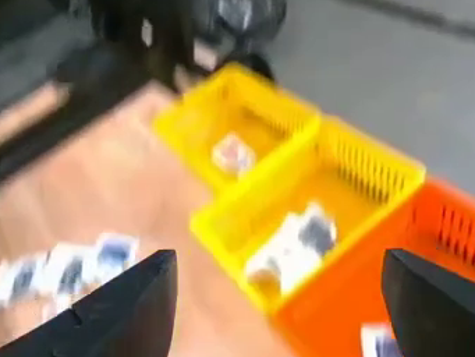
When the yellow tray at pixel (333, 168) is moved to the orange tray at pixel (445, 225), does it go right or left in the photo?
Right
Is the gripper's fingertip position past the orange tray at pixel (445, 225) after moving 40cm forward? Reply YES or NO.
YES
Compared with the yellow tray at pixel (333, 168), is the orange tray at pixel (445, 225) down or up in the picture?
Down
